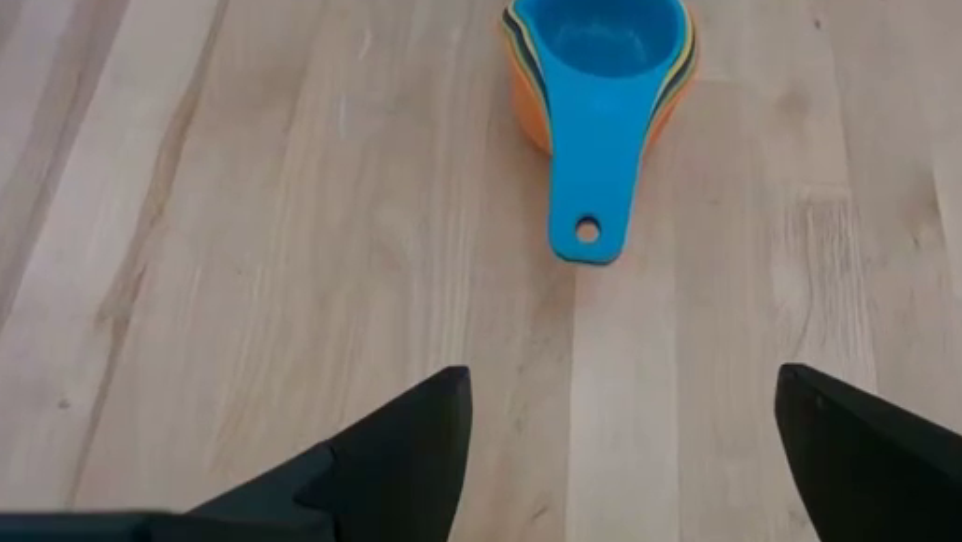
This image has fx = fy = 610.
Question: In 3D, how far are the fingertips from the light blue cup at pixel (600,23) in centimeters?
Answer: 19.6 centimetres.

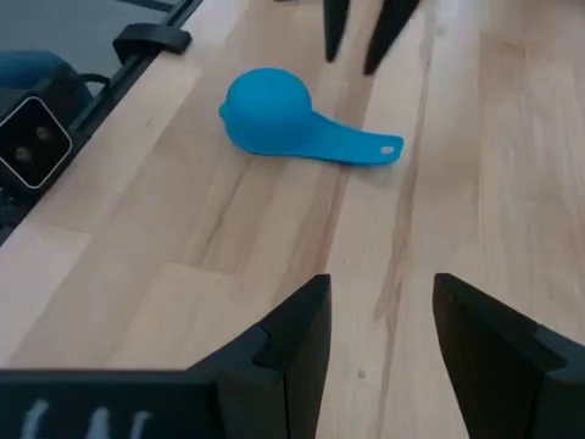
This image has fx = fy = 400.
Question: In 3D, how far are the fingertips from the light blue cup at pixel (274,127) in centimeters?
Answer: 18.5 centimetres.

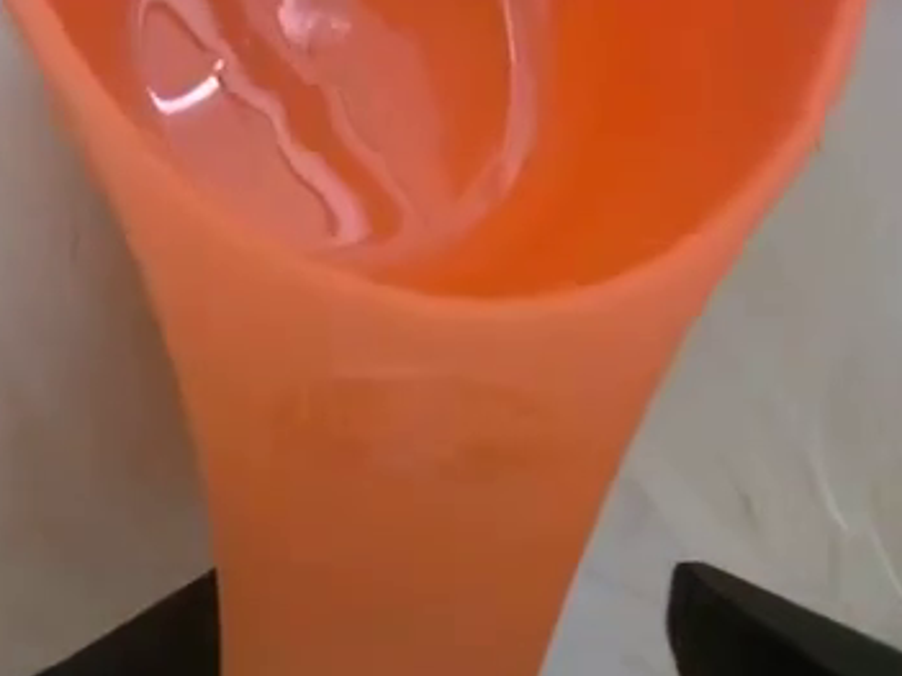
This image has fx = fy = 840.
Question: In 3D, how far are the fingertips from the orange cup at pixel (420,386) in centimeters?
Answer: 4.2 centimetres.

